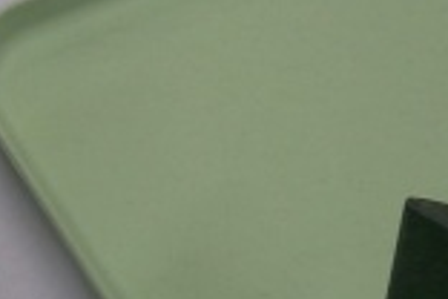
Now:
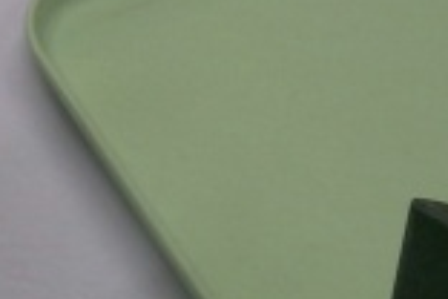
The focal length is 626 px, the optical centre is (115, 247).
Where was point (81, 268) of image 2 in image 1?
out of view
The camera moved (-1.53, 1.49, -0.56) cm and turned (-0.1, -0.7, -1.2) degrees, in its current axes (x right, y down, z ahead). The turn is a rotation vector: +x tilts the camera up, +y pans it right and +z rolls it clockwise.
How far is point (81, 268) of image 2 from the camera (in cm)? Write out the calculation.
Same point in image 1: out of view, so can't triangulate
Estimated depth ~ 18.6 cm
